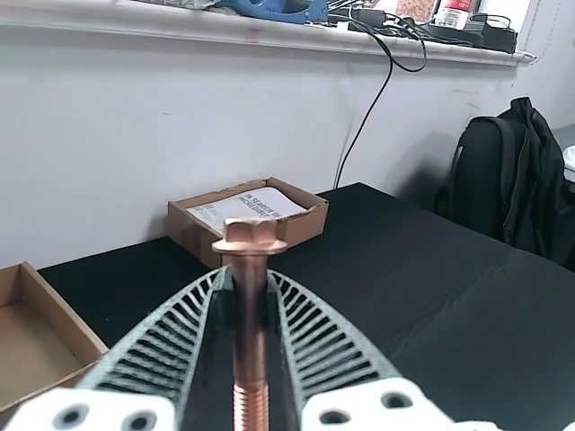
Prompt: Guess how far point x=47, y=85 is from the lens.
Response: around 0.369 metres

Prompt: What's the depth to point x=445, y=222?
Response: around 0.721 metres

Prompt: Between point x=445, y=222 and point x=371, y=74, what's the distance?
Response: around 0.288 metres

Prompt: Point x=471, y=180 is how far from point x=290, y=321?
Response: around 0.839 metres

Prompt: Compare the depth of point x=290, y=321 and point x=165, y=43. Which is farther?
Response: point x=165, y=43

